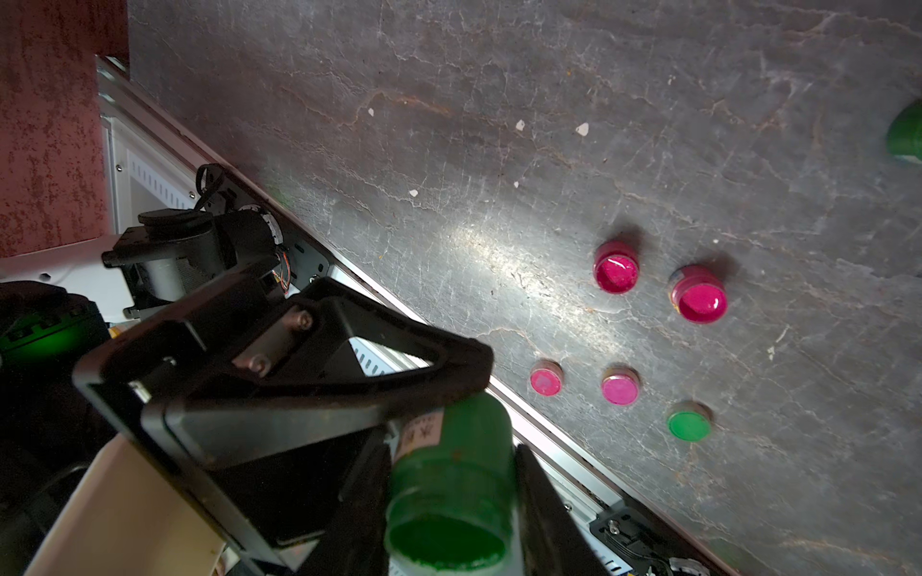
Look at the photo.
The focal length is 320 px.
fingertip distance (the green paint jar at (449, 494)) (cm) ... 2.4
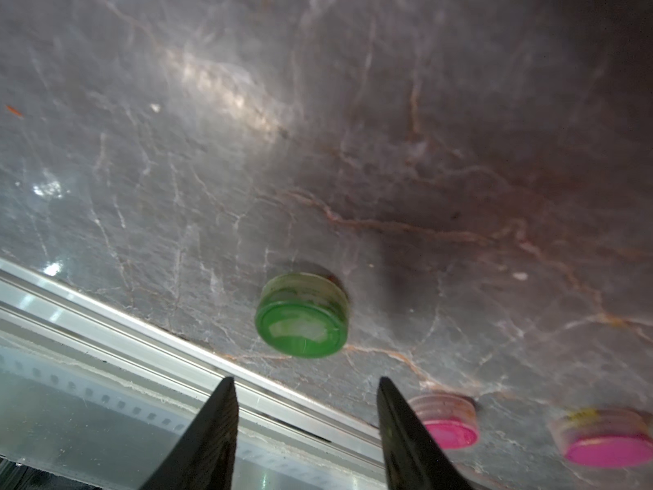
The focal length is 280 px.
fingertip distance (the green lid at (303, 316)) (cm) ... 2.7
